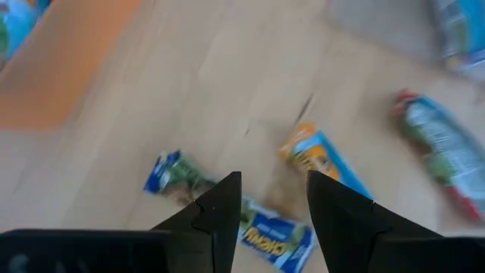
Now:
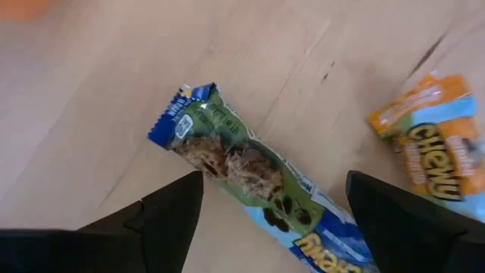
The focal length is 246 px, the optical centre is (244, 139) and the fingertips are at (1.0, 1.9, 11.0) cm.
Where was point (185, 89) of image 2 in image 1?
[162, 155]
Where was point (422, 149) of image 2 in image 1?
[304, 165]
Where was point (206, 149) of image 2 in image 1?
[180, 189]
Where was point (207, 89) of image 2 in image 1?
[175, 153]
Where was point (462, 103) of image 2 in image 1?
[314, 138]
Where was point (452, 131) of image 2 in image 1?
[313, 153]
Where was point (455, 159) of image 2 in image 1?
[318, 168]
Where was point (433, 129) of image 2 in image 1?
[305, 153]
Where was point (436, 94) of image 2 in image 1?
[304, 133]
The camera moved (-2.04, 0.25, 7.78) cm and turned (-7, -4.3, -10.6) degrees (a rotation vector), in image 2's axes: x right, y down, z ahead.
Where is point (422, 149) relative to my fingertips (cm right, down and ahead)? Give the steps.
Match in image 1: (304, 165)
Lens distortion: small
With the camera's turn undone = (304, 165) rotated by (7, 4.3, 10.6) degrees = (320, 148)
Shift in x = 320 − 422 = -102 px
Pixels from centre = 320 − 244 = 76 px
Depth = (focal length × move right − pixels from centre × move ahead) ÷ shift = (246 × (-2.04) − 76 × 7.78) ÷ (-102) = (-501.84 − 591.28) ÷ (-102) = -1093.12 ÷ (-102) = 10.7 cm
Right of the camera = (x − centre x) × depth ÷ focal length = (422 − 244) × 10.7 ÷ 246 = 7.7 cm
Down from the camera = (y − centre y) × depth ÷ focal length = (149 − 139) × 10.7 ÷ 246 = 0.4 cm
From the fingertips = (right, down, depth) − fingertips = (7.7, 0.4, 10.7) − (1.0, 1.9, 11.0) = (6.7, -1.5, -0.3) cm
Would the fingertips close on that exact spot? no
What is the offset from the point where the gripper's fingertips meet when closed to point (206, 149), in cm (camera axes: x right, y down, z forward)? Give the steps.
Match in image 1: (180, 189)
Lens distortion: small
With the camera's turn undone = (180, 189) rotated by (7, 4.3, 10.6) degrees = (195, 147)
Shift in x = 195 − 206 = -11 px
Pixels from centre = 195 − 244 = -49 px
Depth = (focal length × move right − pixels from centre × move ahead) ÷ shift = (246 × (-2.04) − (-49) × 7.78) ÷ (-11) = (-501.84 − (-381.22)) ÷ (-11) = -120.62 ÷ (-11) = 11.0 cm
Right of the camera = (x − centre x) × depth ÷ focal length = (206 − 244) × 11.0 ÷ 246 = -1.7 cm
Down from the camera = (y − centre y) × depth ÷ focal length = (149 − 139) × 11.0 ÷ 246 = 0.4 cm
From the fingertips = (right, down, depth) − fingertips = (-1.7, 0.4, 11.0) − (1.0, 1.9, 11.0) = (-2.7, -1.5, 0.0) cm
Would the fingertips close on that exact spot? maybe
